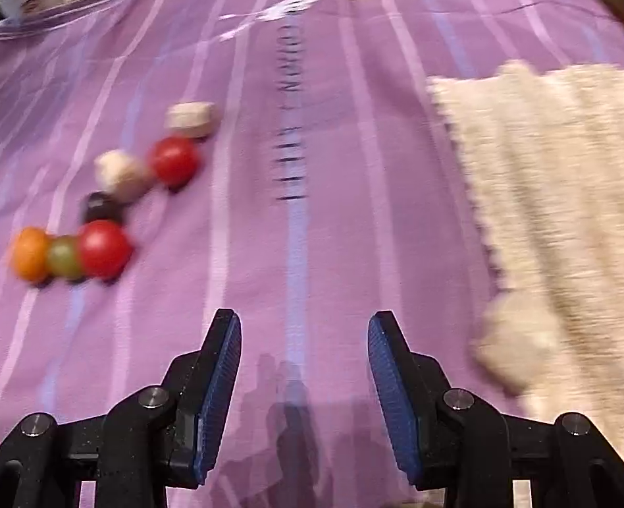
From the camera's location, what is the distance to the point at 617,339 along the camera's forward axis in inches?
5.09

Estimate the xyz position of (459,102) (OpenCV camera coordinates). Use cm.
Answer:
(9.6, -9.6, 23.6)

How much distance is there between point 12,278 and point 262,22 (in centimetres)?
28.8

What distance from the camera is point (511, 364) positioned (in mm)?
139

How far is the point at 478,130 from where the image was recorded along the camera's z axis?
221 mm

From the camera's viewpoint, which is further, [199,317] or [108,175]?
[108,175]

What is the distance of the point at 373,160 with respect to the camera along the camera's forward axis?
0.734 feet

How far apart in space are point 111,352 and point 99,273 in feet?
0.148

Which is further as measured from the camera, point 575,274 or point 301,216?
point 301,216

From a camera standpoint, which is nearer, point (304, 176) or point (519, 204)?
point (519, 204)

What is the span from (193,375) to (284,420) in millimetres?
93

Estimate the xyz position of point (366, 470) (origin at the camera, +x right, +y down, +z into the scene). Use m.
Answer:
(0.023, 0.089, 0.149)

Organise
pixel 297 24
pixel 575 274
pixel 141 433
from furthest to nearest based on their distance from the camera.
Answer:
pixel 297 24 > pixel 575 274 > pixel 141 433

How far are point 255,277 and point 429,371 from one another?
124 millimetres

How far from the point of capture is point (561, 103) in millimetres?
213

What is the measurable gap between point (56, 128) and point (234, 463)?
31.5 centimetres

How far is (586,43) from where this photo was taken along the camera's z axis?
25.2 cm

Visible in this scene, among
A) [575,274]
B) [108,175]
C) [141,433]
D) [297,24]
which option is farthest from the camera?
[297,24]

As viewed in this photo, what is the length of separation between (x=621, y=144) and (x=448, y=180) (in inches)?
4.82

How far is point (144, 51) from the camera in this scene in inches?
13.35

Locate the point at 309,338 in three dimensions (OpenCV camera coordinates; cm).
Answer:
(-0.1, 3.9, 18.1)

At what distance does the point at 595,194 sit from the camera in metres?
0.184

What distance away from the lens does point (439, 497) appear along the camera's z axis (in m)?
0.137
